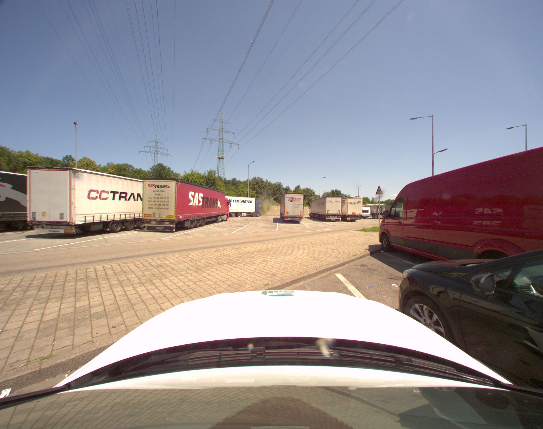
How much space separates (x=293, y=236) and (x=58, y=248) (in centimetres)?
1168

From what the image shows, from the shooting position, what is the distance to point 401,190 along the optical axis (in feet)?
23.1

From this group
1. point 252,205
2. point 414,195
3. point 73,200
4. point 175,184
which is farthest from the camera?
point 252,205

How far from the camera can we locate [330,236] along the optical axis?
39.5ft

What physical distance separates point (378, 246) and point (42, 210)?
17.8 m

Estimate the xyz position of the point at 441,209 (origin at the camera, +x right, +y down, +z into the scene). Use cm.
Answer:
(412, -9, 503)

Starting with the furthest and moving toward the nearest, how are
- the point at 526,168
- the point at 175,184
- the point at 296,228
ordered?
the point at 296,228, the point at 175,184, the point at 526,168

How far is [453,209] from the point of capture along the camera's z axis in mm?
4677

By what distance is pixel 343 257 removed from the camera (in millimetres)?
6618

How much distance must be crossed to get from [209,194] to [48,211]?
1226 cm

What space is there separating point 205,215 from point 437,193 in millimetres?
19574

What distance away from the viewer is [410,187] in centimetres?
651

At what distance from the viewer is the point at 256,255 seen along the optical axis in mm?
6817

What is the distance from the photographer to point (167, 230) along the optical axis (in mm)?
16242

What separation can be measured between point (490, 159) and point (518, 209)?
3.79 feet

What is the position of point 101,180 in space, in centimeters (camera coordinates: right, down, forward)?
(-1134, -208, 1323)

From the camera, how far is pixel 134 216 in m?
16.3

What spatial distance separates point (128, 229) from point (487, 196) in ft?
64.0

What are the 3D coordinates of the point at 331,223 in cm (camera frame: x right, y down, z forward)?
(806, 140, 2887)

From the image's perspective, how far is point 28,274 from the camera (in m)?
4.50

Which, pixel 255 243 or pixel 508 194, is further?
pixel 255 243

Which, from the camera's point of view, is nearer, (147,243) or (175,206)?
(147,243)

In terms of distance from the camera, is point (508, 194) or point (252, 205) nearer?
point (508, 194)
